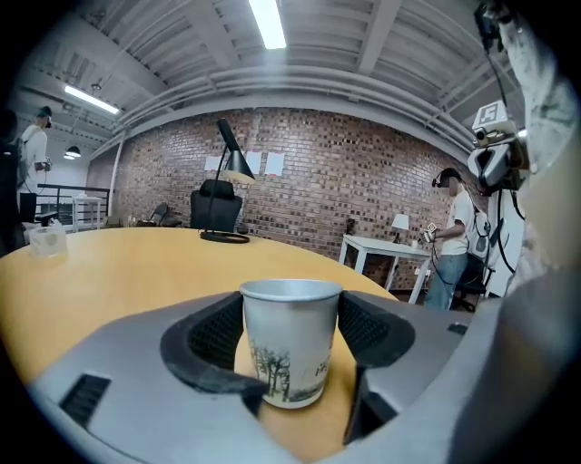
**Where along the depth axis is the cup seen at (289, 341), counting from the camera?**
0.06 m

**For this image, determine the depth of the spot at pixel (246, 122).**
1.55 m

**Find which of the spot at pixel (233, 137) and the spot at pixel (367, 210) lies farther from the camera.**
The spot at pixel (367, 210)

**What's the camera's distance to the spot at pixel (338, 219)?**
1.60 m

